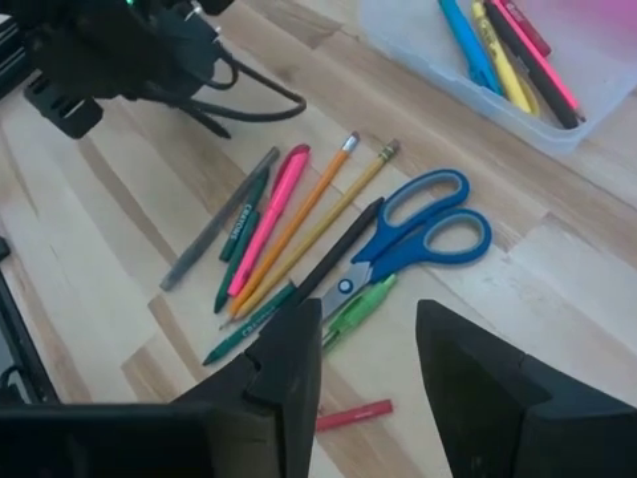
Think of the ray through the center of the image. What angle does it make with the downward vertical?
28 deg

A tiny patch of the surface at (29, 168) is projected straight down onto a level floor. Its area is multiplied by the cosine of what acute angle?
0 deg

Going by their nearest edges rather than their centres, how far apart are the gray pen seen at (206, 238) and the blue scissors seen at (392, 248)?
11.2 cm

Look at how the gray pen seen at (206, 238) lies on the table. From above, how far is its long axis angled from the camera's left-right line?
51 deg

